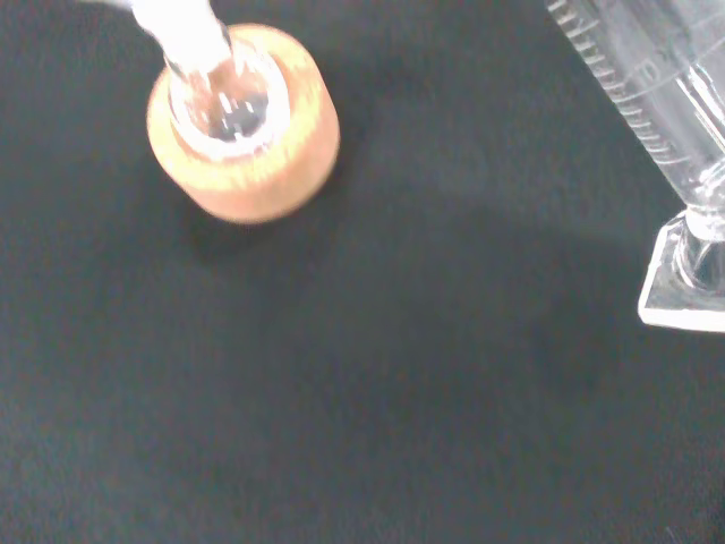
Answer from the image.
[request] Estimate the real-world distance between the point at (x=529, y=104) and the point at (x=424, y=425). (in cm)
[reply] Approximately 15.3 centimetres
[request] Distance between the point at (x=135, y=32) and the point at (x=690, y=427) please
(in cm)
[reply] Approximately 33.0 centimetres
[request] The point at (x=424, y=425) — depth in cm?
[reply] Approximately 28.1 centimetres
